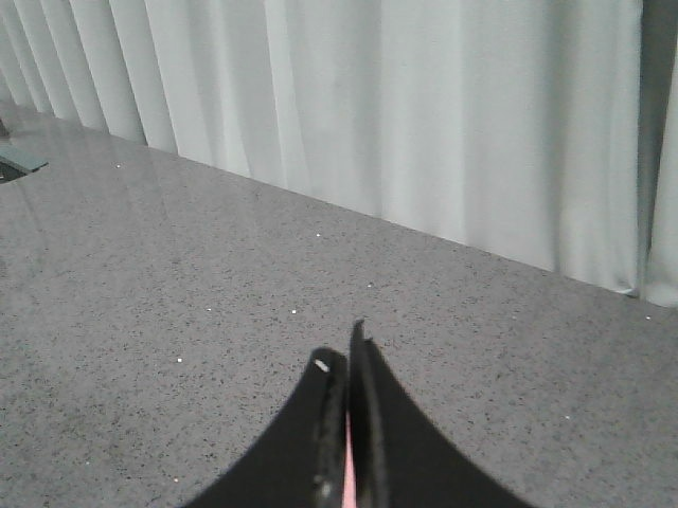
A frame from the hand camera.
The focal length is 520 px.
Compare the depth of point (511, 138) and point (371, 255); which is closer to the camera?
point (511, 138)
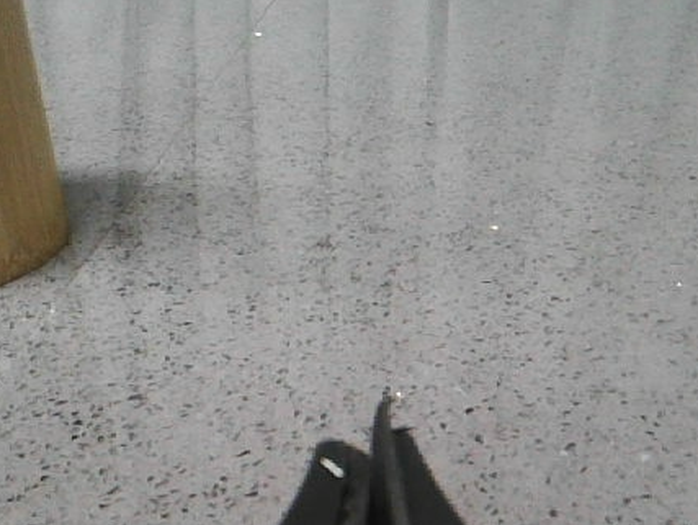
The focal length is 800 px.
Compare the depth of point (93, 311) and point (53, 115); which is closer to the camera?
point (93, 311)
